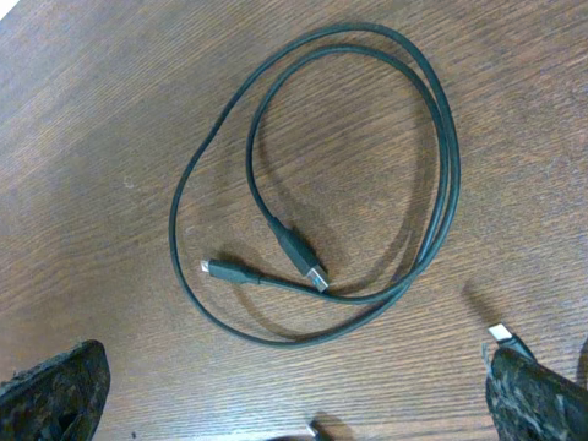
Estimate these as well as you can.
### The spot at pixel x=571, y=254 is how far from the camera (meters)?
0.172

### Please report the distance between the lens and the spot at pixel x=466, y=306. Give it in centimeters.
19.2

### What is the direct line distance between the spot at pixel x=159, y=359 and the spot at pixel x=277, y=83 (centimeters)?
20.6

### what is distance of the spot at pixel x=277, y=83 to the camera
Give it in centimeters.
23.6

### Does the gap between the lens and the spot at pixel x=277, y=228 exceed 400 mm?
no

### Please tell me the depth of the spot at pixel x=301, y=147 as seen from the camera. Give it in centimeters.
23.1

